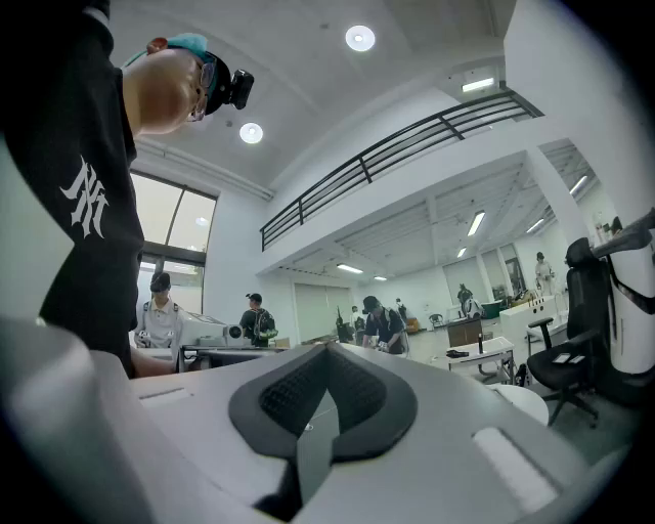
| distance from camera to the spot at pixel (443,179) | 55.9 inches |
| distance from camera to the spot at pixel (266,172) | 155.0 inches |
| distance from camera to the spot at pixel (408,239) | 133.0 inches |
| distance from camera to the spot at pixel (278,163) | 147.4 inches |
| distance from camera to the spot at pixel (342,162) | 106.9 inches |
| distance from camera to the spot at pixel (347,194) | 96.7 inches |
